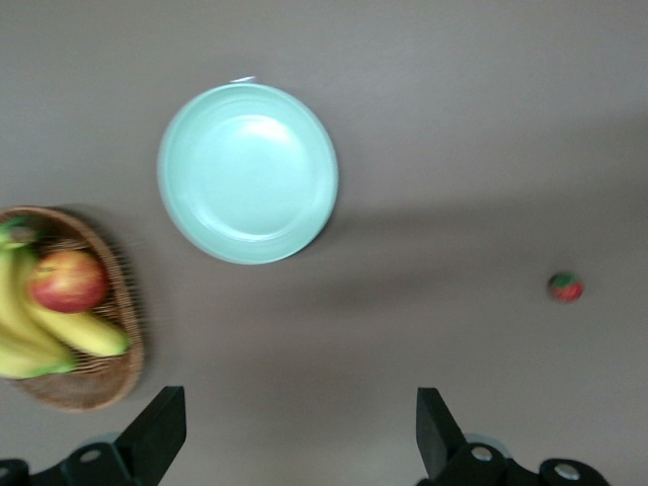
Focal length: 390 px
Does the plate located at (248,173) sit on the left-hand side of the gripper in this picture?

yes

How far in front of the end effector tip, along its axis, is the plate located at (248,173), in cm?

About 30 centimetres, forward only.

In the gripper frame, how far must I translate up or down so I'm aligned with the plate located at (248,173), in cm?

You'd move 12 centimetres up.

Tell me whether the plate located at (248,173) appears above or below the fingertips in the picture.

In the picture, the plate located at (248,173) is above the fingertips.

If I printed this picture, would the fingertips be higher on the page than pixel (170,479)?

Yes.

